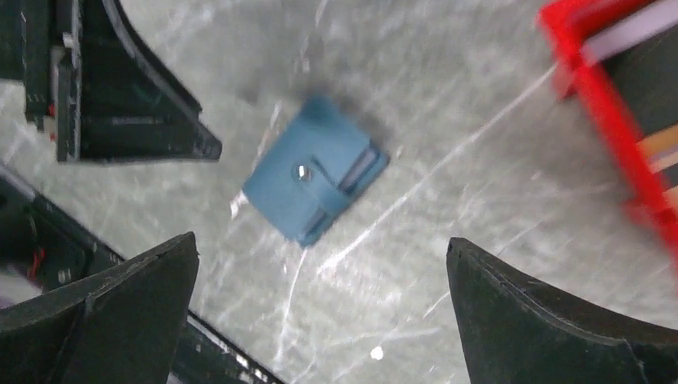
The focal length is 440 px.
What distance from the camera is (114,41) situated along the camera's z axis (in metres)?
0.210

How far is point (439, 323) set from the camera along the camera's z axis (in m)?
0.328

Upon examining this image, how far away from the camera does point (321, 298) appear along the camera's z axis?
365 millimetres

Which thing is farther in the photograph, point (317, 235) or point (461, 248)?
point (317, 235)

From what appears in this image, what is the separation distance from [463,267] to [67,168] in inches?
19.53

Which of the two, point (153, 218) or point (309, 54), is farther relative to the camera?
point (153, 218)

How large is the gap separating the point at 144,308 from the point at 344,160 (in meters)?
0.232

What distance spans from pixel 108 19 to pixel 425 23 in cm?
22.0

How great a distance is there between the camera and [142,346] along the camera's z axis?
10.6 centimetres

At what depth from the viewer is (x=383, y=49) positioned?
34.1 centimetres

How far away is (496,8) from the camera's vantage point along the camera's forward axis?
12.16 inches

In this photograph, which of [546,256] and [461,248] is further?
[546,256]

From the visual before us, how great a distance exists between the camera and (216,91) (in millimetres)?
403

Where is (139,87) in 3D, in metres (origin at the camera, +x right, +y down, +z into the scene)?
(-0.105, -0.055, 0.227)

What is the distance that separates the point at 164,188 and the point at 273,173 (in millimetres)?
145

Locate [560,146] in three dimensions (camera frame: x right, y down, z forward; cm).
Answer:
(15.1, -3.1, 29.5)

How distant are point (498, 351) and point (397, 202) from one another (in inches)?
9.51

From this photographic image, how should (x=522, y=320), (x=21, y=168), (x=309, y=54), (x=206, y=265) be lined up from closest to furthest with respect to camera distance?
1. (x=522, y=320)
2. (x=309, y=54)
3. (x=206, y=265)
4. (x=21, y=168)

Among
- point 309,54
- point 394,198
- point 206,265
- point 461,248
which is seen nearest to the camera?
point 461,248

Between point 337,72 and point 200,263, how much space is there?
219 mm

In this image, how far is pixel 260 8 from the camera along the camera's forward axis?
0.384 meters

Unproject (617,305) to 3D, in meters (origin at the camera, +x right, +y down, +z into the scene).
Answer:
(0.183, 0.075, 0.284)

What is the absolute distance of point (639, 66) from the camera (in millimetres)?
261
